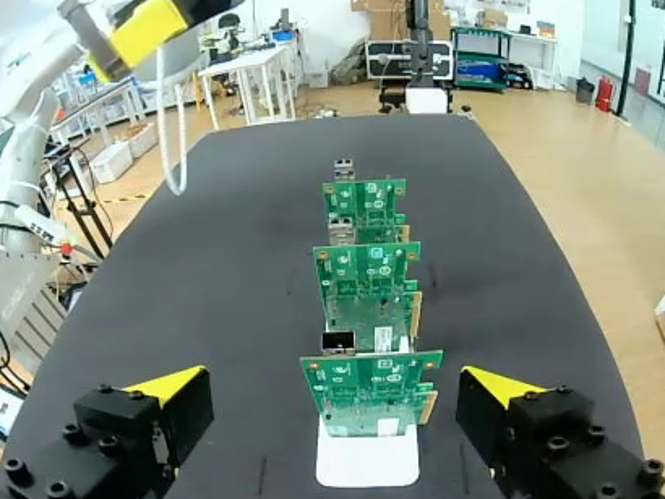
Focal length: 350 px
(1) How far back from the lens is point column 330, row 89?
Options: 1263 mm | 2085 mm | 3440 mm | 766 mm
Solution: 3440 mm
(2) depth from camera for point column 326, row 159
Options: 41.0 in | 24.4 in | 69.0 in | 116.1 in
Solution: 24.4 in
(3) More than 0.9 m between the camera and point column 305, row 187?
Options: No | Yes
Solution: No
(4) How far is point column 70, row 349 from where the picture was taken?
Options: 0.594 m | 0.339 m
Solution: 0.339 m
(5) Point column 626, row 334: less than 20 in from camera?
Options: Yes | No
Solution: No
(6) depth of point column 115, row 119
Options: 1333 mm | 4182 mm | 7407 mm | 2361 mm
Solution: 4182 mm
